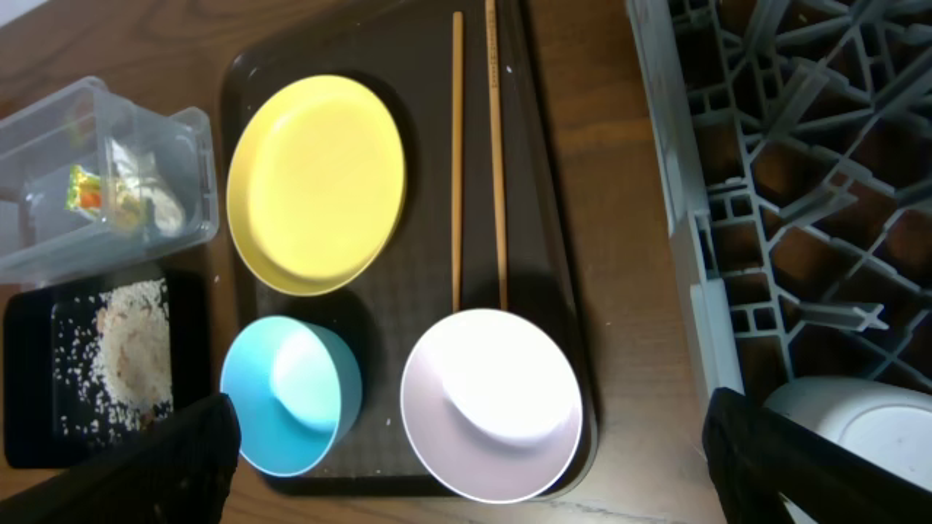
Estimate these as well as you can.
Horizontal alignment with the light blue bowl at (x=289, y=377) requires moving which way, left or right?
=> Left
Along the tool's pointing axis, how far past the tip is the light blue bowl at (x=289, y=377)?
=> Around 257 millimetres
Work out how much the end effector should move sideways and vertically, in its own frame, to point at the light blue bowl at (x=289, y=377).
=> 152 millimetres left and 192 millimetres down
